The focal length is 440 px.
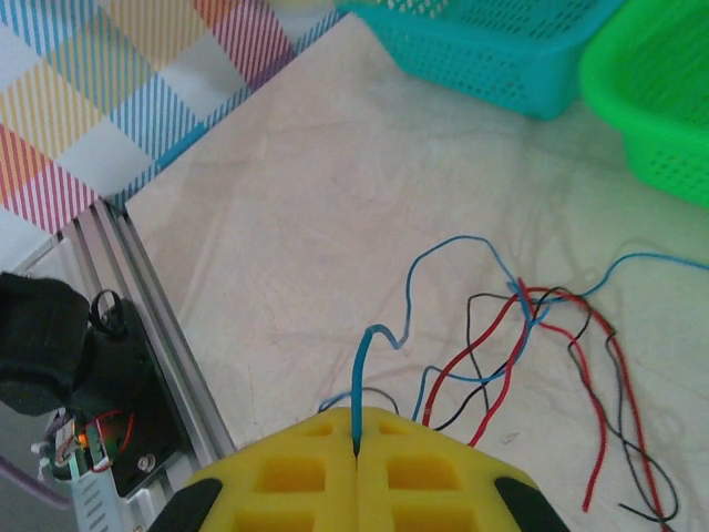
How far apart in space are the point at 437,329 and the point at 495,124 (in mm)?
204

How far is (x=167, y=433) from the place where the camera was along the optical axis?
1.188 feet

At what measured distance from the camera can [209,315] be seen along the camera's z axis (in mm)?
421

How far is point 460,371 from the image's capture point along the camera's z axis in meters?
0.305

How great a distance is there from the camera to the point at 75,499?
37.7 cm

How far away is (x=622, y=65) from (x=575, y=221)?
10.6cm

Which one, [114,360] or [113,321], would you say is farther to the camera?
[113,321]

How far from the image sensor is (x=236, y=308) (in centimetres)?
41.3

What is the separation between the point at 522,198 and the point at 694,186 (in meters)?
0.111

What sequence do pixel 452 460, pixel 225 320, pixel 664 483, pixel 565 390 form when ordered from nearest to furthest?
pixel 452 460, pixel 664 483, pixel 565 390, pixel 225 320

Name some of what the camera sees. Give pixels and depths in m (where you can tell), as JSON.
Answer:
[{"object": "cables", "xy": [522, 333]}, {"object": "table", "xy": [332, 200], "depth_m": 0.431}]

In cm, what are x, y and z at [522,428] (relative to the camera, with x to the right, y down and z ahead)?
(10.9, 10.2, 27.3)

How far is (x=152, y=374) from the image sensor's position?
402mm

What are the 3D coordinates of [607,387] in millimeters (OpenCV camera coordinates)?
(159, 74, 266)

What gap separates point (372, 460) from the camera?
69 mm

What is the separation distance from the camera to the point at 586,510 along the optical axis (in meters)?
0.240

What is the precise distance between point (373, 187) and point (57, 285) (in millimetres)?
278

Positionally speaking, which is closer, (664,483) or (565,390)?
(664,483)
